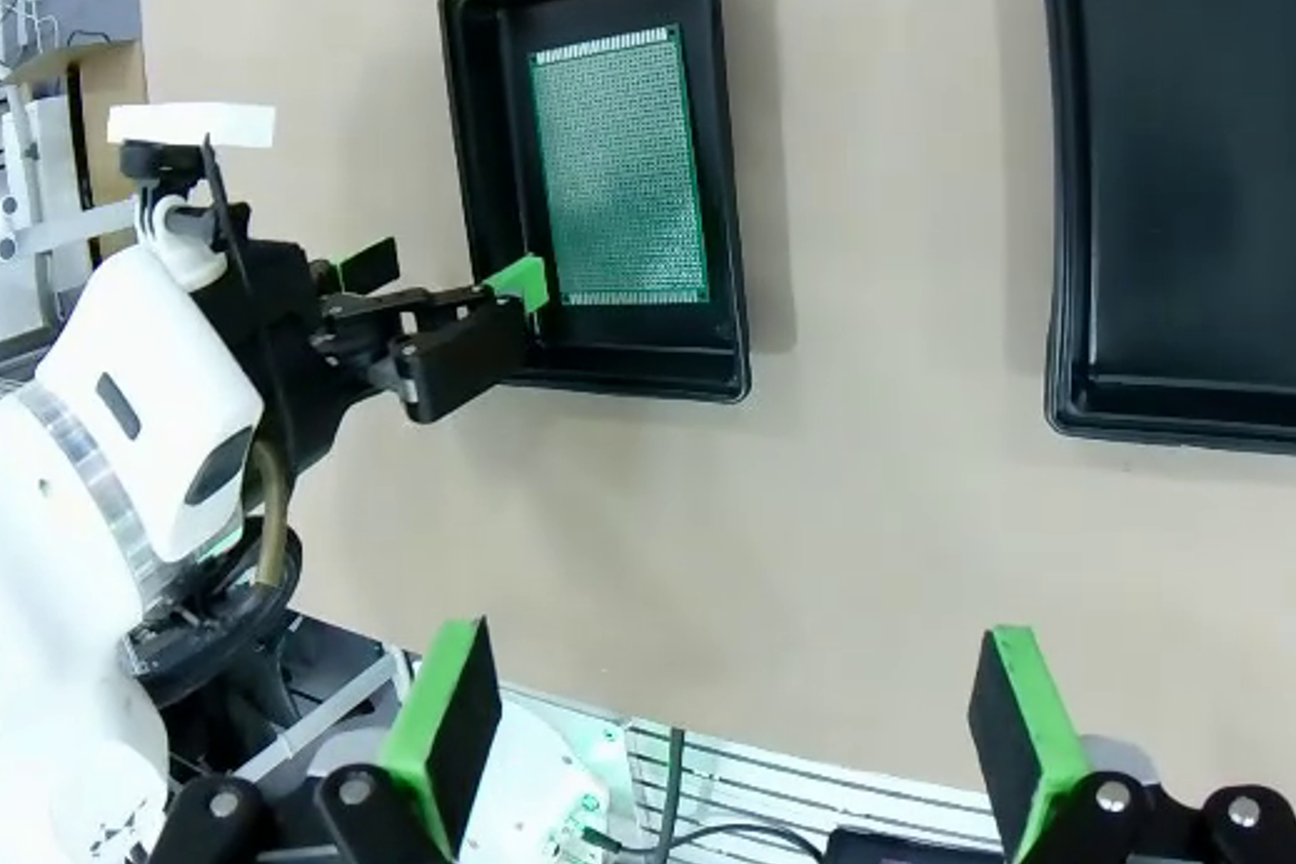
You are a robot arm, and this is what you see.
Longest side of the BCB near 620,171 — how long? -> Approximately 122 millimetres
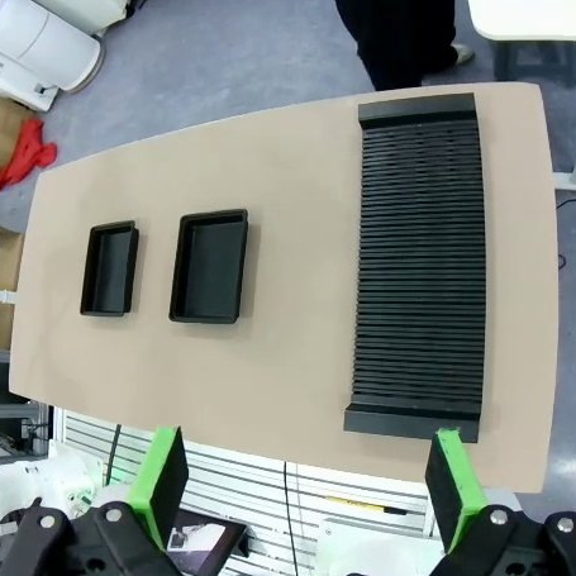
Longest side of the ESD trays near 210,266 — how long? -> Approximately 189 millimetres
